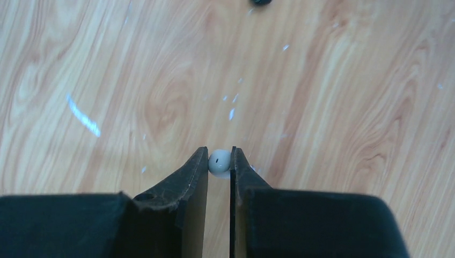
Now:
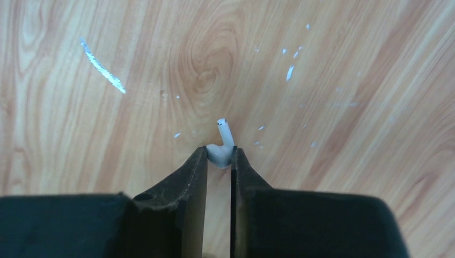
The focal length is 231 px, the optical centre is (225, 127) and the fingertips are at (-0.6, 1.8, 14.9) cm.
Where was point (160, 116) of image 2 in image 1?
[129, 154]
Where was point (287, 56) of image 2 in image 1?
[227, 101]
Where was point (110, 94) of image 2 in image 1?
[86, 138]
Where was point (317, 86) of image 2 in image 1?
[254, 123]
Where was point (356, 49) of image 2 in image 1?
[277, 95]
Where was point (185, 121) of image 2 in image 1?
[151, 157]
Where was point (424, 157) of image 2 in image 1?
[349, 175]
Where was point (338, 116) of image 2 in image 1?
[275, 145]
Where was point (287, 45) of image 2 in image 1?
[227, 94]
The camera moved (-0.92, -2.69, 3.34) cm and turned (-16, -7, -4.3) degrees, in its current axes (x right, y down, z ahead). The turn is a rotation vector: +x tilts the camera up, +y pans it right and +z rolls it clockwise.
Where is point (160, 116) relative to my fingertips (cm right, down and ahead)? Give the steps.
Match in image 1: (129, 154)
Lens distortion: small
Without the rotation = (129, 154) rotated by (16, 7, 4.3) degrees = (161, 83)
Disparity in y = 83 - 116 = -33 px
Pixels from centre = 83 - 127 = -44 px
Depth = (focal length * move down - pixels from centre * move ahead) / disparity = (231 * (-2.69) - (-44) * 3.34) / (-33) = (-621.39 - (-146.96)) / (-33) = -474.43 / (-33) = 14.4 cm
Right of the camera = (x - centre x) * depth / focal length = (160 - 225) * 14.4 / 231 = -4.1 cm
Down from the camera = (y - centre y) * depth / focal length = (116 - 127) * 14.4 / 231 = -0.7 cm
From the fingertips = (right, down, depth) - fingertips = (-4.1, -0.7, 14.4) - (-0.6, 1.8, 14.9) = (-3.5, -2.5, -0.5) cm
Is that point where the fingertips would close? no
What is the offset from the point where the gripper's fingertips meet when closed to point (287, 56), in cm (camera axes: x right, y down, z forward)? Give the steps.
Match in image 1: (227, 101)
Lens distortion: small
Without the rotation = (227, 101) rotated by (16, 7, 4.3) degrees = (261, 32)
Disparity in x = 261 - 287 = -26 px
Pixels from centre = 261 - 225 = 36 px
Depth = (focal length * move right - pixels from centre * move ahead) / disparity = (231 * (-0.92) - 36 * 3.34) / (-26) = (-212.52 - 120.24) / (-26) = -332.76 / (-26) = 12.8 cm
Right of the camera = (x - centre x) * depth / focal length = (287 - 225) * 12.8 / 231 = 3.4 cm
Down from the camera = (y - centre y) * depth / focal length = (56 - 127) * 12.8 / 231 = -3.9 cm
From the fingertips = (right, down, depth) - fingertips = (3.4, -3.9, 12.8) - (-0.6, 1.8, 14.9) = (4.0, -5.7, -2.1) cm
Is that point where the fingertips would close? no
